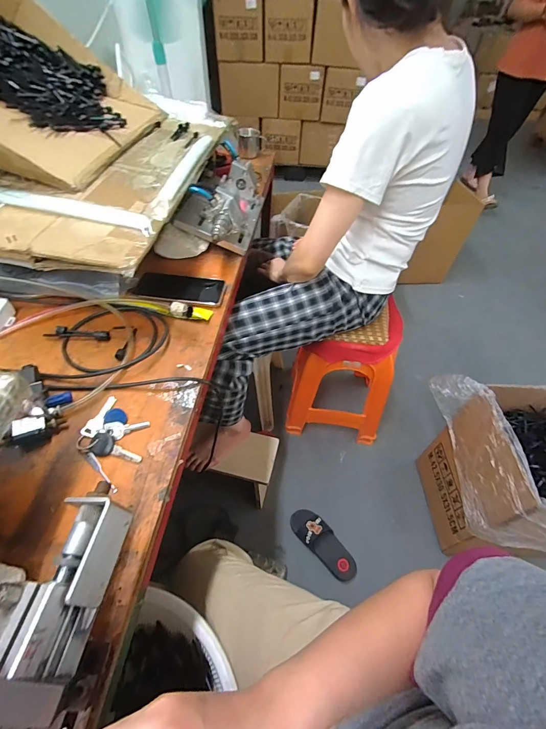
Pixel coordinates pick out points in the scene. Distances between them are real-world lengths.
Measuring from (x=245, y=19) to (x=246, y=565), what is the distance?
9.646 ft

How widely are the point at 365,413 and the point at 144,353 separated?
2.574 ft

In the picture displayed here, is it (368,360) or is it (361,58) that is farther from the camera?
(368,360)

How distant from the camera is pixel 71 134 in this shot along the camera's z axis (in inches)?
25.44

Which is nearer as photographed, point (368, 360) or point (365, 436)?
point (368, 360)

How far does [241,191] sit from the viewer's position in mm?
812

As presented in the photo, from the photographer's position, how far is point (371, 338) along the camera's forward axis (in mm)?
862

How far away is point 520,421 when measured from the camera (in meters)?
0.882

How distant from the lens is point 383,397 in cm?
102.2

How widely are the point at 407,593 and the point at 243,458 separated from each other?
2.270 feet

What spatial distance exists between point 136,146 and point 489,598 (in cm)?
90.0

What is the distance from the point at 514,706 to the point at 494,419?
0.734m

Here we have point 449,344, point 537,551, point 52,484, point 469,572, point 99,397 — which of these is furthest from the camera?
point 449,344

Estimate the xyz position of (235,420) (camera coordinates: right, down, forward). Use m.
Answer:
(-0.103, 0.152, 0.879)

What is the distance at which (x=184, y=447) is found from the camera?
1.424 ft

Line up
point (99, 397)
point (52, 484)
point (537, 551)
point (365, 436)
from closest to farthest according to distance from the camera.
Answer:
point (52, 484) < point (99, 397) < point (537, 551) < point (365, 436)

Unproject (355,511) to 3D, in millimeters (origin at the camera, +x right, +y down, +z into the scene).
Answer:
(275, 491, 1074)

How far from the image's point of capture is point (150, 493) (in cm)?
37.8

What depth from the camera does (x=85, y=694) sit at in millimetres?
243

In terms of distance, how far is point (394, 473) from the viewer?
3.739 feet

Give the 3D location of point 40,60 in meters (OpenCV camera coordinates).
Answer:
(-0.517, -0.673, 0.712)

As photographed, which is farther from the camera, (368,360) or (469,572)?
(368,360)

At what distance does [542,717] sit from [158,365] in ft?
1.624
